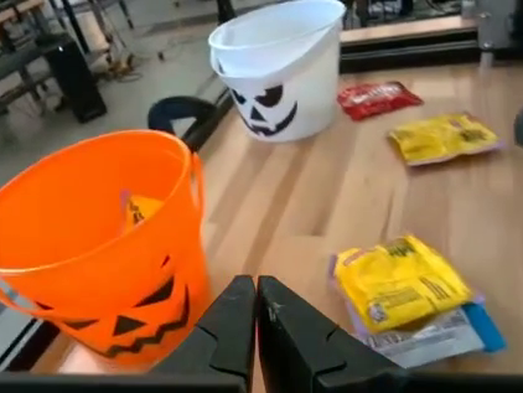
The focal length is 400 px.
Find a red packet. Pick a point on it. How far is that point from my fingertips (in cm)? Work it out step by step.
Where the fingertips would meet: pixel (258, 296), depth ~ 11.0 cm
Red packet: pixel (378, 97), depth ~ 46.9 cm
Forward = object depth - fingertip depth = 46.9 - 11.0 = 35.9 cm
Right of the fingertips ~ 17.5 cm
Down from the fingertips ~ -17.1 cm
Distance = sqrt(forward**2 + right**2 + down**2) = sqrt(35.9**2 + 17.5**2 + (-17.1)**2) = 43.4 cm
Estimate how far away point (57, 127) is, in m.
3.225
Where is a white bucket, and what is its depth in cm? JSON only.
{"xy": [278, 65], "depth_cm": 39.2}
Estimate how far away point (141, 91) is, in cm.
335.7
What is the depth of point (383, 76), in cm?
52.5
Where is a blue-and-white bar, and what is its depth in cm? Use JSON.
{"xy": [439, 340], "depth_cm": 21.8}
